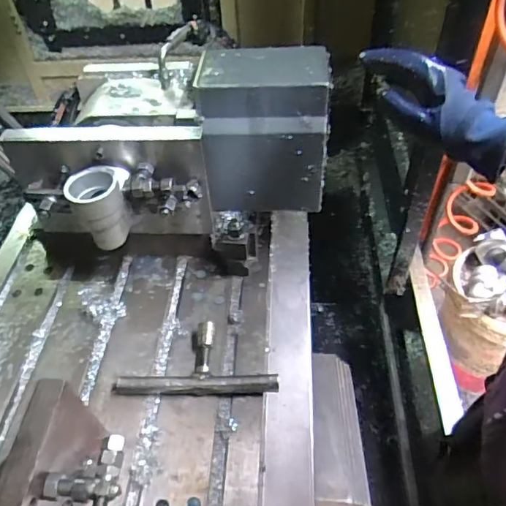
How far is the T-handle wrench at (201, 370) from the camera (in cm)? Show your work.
Edge pixels: (114, 382), (279, 382)
Real size across the view ≈ 25.9 cm
Size in pixels = 279 − 114 = 165 px
Focal length ≈ 470 px
Depth = focal length × real size / size in pixels = 470 × 25.9 / 165 = 73.8 cm
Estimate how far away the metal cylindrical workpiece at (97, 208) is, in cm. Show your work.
Edge pixels: (104, 165), (104, 250)
Real size across the view ≈ 12.5 cm
Size in pixels = 250 − 165 = 85 px
Depth = focal length × real size / size in pixels = 470 × 12.5 / 85 = 69.1 cm
